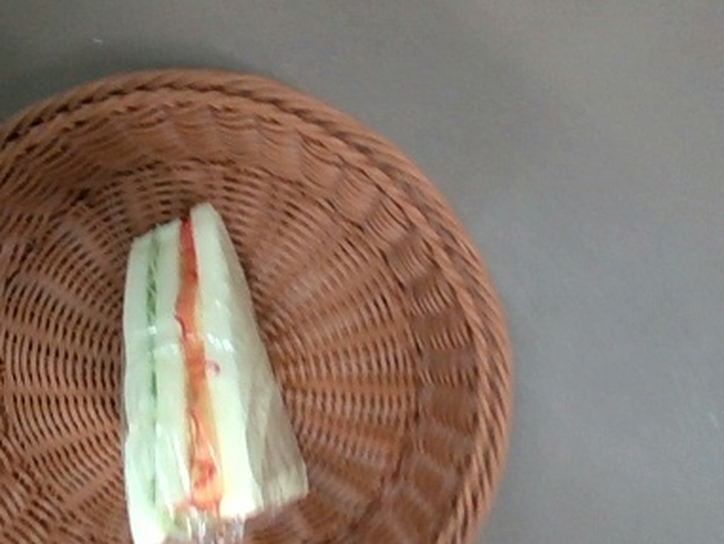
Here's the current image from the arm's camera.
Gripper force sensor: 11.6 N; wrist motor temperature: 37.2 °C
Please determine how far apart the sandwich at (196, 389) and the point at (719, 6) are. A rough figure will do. 12 inches
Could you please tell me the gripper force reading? It is 11.6 N.
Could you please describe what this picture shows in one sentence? A wrapped sandwich with white bread and red and green fillings lies in a round brown woven basket on a plain grey surface.
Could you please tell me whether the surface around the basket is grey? Yes, it is grey.
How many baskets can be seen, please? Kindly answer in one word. One
